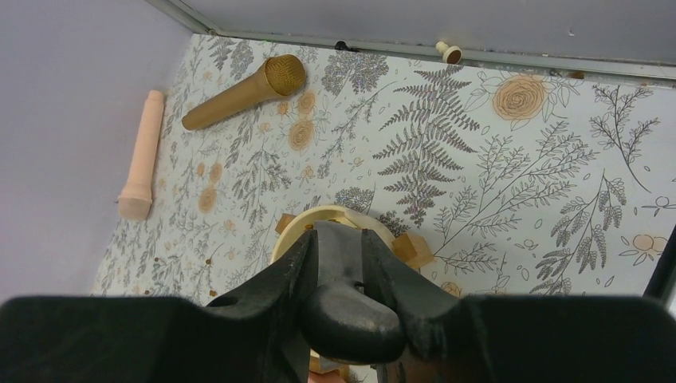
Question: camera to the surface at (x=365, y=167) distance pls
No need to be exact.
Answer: About 36 cm

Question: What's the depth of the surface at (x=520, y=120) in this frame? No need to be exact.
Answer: About 28 cm

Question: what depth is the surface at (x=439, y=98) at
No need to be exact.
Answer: About 33 cm

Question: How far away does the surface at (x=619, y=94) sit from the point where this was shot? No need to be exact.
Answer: About 25 cm

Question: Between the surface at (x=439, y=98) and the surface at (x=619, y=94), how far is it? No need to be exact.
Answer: About 14 cm

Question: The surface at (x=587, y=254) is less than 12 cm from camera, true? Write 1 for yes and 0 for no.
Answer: 0

